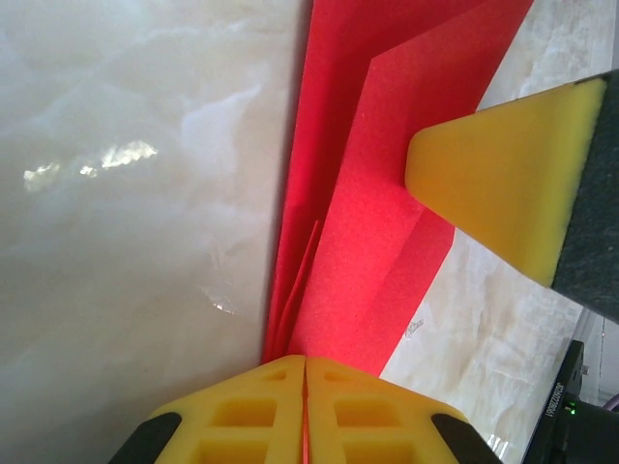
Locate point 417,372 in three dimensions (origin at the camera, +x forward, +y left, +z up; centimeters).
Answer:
(14.9, -4.5, -5.4)

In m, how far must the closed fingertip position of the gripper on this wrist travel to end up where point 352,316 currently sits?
0.024

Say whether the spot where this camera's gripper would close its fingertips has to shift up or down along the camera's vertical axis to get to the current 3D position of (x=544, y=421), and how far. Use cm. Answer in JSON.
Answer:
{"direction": "down", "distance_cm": 12.9}

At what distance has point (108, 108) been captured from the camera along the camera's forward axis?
6.2 centimetres

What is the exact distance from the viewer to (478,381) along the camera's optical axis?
20.3cm

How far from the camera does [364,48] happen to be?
9.5cm

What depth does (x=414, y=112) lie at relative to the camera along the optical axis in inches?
4.39

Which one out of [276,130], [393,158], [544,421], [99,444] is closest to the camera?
[99,444]

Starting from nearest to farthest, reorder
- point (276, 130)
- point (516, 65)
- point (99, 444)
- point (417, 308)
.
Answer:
point (99, 444)
point (276, 130)
point (417, 308)
point (516, 65)

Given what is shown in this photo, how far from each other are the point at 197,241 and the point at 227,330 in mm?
21

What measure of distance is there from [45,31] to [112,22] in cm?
1.0

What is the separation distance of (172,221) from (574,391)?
45.5cm

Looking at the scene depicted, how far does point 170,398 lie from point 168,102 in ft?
0.184

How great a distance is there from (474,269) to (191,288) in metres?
0.147

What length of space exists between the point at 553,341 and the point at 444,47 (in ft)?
1.078

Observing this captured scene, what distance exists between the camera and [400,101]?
0.351ft

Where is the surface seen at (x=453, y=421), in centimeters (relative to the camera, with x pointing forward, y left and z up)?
(6.2, -2.5, -3.1)

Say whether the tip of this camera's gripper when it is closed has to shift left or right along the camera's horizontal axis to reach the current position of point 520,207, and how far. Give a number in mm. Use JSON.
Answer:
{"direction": "right", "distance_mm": 34}

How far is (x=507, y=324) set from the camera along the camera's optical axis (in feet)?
0.754

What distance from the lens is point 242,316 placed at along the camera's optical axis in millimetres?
85

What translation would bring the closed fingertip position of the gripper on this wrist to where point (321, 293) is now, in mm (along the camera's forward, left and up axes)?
(4, -4, 19)

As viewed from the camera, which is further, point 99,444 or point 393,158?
point 393,158

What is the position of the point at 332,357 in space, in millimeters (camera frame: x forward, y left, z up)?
(106, -8, -34)

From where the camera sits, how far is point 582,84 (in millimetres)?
53

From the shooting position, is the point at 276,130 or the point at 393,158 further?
the point at 393,158

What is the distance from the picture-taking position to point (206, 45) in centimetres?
7.2
